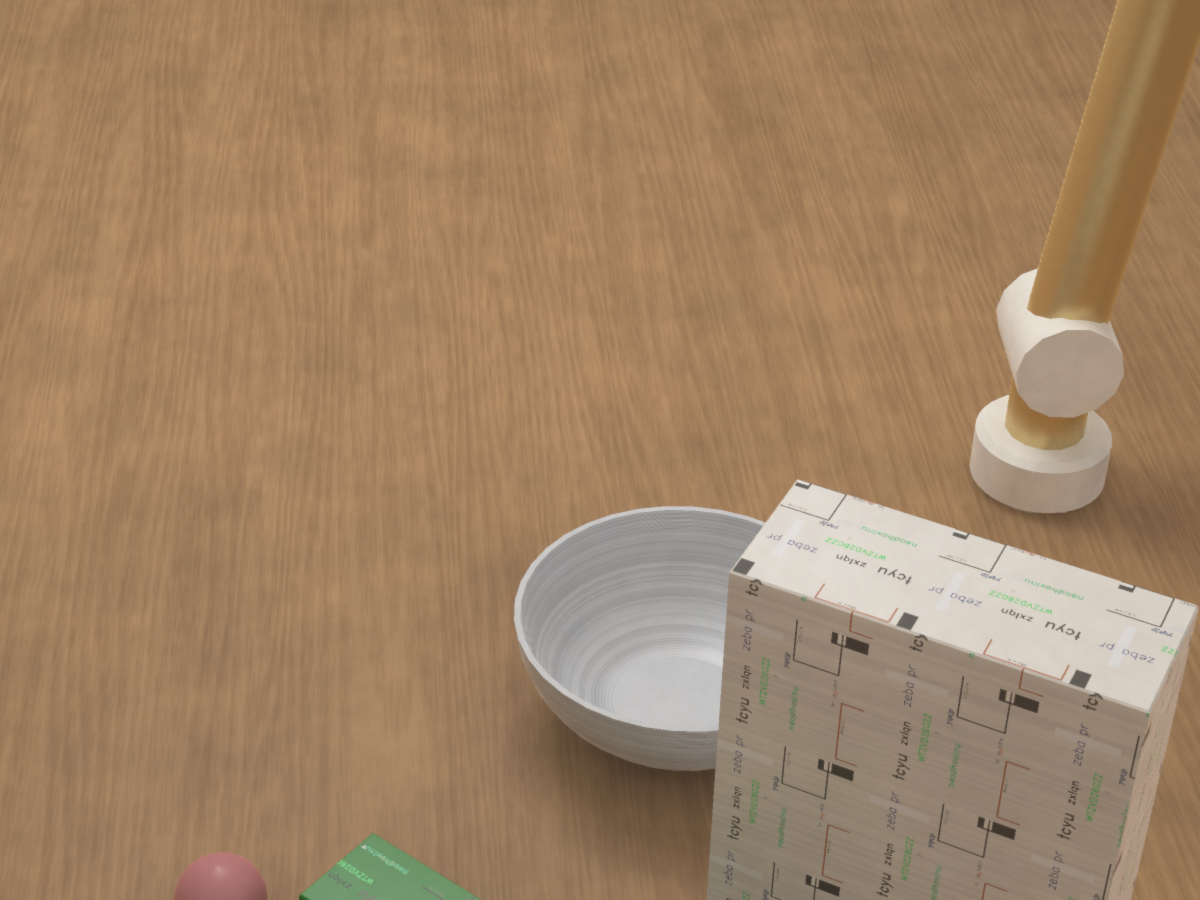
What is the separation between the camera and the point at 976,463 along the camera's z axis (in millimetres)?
1258

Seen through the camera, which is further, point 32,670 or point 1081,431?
point 1081,431

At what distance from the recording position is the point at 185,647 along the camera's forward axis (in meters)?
1.149

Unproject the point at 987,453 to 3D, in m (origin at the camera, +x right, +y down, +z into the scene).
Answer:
(0.210, 0.002, 1.243)

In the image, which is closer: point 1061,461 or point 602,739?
point 602,739

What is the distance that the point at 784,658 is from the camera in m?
0.868

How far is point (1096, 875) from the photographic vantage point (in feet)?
2.801

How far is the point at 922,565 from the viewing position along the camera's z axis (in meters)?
0.862

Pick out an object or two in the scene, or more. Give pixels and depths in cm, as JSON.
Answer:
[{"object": "bowl", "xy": [635, 630], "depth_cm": 115.0}]

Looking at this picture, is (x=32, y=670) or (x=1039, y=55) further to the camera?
(x=1039, y=55)

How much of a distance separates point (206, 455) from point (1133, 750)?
626 mm

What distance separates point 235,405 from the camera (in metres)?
1.314

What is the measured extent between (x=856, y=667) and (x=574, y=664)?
29.3 cm

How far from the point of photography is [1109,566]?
3.981 feet

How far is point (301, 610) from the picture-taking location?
1173mm

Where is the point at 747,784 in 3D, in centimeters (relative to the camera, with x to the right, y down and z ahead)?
(5.9, 13.4, 91.5)

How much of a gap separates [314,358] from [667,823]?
16.63 inches

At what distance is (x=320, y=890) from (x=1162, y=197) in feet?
2.688
